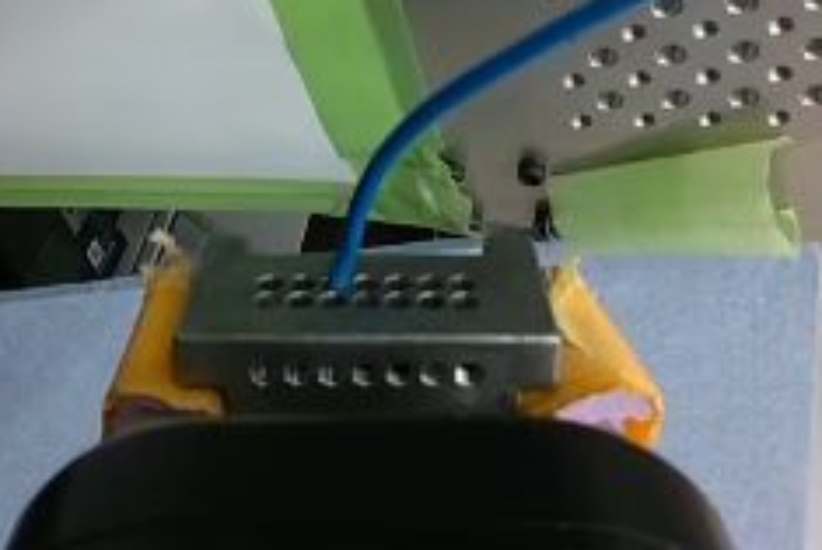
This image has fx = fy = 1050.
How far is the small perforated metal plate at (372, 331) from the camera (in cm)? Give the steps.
True size ≈ 3.9 cm
Edges: (179, 329), (553, 324)
Apparent size = √((553 − 179)² + (329 − 324)²) = 374 px
Depth = focal length × true size ÷ apparent size = 1050 × 3.9 ÷ 374 = 10.9 cm
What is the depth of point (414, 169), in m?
0.389
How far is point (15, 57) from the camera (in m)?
0.408
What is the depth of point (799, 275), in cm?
40.8
